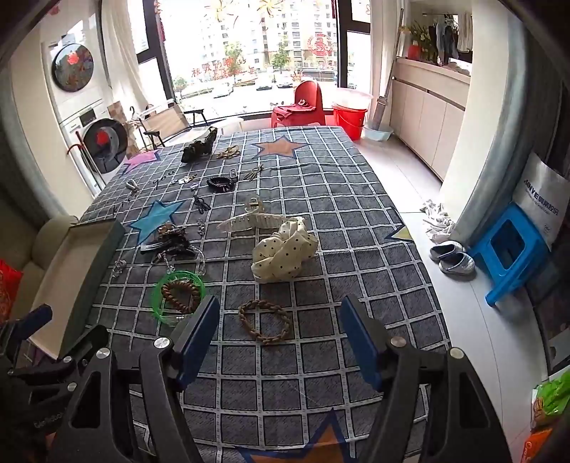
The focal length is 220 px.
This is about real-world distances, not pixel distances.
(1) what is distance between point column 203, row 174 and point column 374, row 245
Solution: 38.4 centimetres.
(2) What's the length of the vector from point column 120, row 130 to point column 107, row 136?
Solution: 15.0 centimetres.
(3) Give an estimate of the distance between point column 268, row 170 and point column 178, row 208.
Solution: 19.9 centimetres.
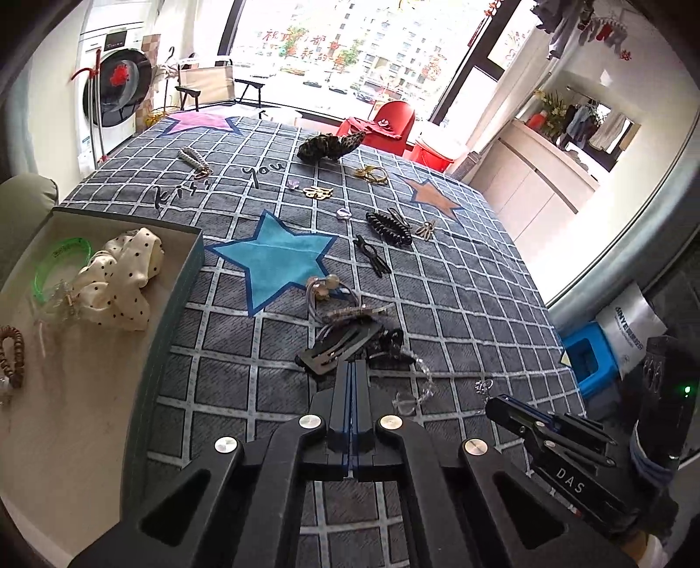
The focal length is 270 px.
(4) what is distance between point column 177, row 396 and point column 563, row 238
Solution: 153.1 centimetres.
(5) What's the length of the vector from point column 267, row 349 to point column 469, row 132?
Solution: 222.0 centimetres.
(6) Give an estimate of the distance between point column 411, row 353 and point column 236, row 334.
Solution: 14.5 centimetres.
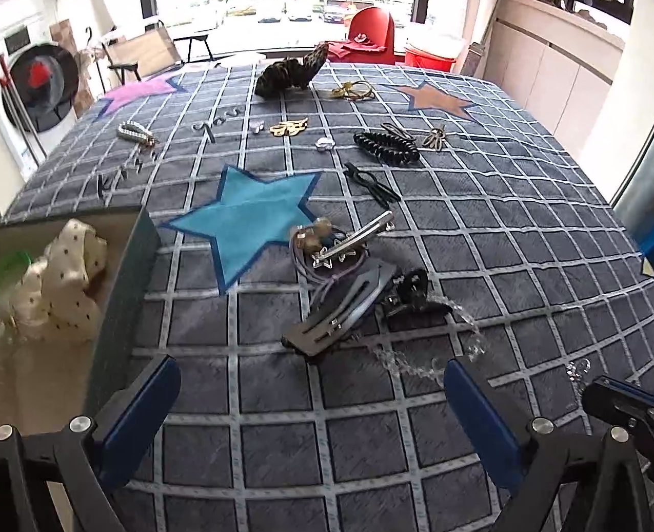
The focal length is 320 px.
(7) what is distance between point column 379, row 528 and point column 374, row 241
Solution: 17.6 centimetres.
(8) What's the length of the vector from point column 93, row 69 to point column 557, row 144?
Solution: 206.6 centimetres.
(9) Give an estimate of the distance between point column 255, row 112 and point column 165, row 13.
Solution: 198.1 centimetres.
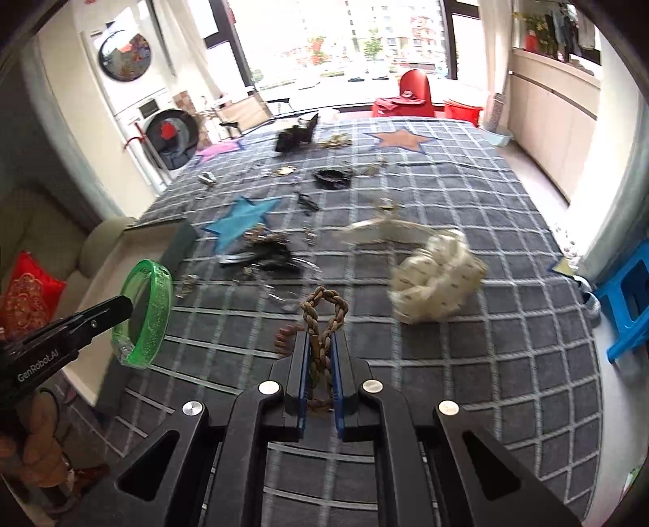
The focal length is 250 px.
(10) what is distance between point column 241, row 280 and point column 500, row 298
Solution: 27.1 centimetres.
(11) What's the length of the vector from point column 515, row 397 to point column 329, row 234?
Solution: 25.4 centimetres.
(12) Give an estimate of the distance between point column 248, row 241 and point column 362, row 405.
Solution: 27.0 centimetres.
